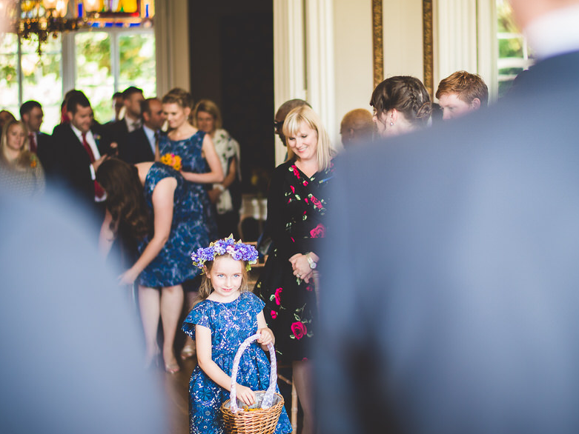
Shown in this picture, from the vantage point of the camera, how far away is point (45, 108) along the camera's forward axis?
1547cm

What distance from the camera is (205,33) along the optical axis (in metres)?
14.8

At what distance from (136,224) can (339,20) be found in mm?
2464

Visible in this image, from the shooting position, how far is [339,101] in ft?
21.5

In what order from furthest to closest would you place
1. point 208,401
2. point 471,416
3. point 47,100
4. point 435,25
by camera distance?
point 47,100 → point 435,25 → point 208,401 → point 471,416

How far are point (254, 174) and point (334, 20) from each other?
23.5 feet

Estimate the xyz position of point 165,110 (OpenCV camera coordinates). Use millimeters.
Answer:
(-917, -789, 5935)

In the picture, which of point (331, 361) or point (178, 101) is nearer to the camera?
point (331, 361)

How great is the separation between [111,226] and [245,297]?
8.01ft

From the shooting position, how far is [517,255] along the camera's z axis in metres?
0.75

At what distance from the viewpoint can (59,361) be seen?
2.03 ft

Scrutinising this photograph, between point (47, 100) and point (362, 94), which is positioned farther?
point (47, 100)

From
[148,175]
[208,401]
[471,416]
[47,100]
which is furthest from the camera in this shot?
[47,100]

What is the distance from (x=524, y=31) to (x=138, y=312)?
5646mm

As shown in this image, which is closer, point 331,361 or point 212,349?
point 331,361

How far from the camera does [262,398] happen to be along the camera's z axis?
125 inches

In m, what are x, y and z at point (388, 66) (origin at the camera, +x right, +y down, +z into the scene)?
(0.82, -1.25, 6.58)

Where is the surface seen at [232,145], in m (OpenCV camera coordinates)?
(-0.55, -0.69, 7.70)

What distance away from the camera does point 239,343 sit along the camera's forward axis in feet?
11.1

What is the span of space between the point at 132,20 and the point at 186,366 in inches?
429

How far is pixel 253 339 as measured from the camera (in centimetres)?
319

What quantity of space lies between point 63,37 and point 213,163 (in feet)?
33.7

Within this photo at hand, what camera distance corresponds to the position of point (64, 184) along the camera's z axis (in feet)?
22.5
